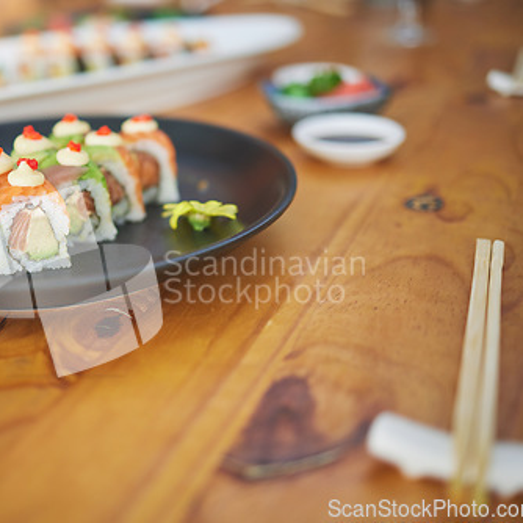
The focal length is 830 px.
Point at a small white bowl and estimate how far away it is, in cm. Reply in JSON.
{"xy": [348, 138], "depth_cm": 58.5}
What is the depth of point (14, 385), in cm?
36.1
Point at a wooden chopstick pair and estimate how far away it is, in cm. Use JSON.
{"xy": [479, 376], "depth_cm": 33.7}
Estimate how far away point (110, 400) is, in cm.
35.3
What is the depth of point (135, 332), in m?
0.386
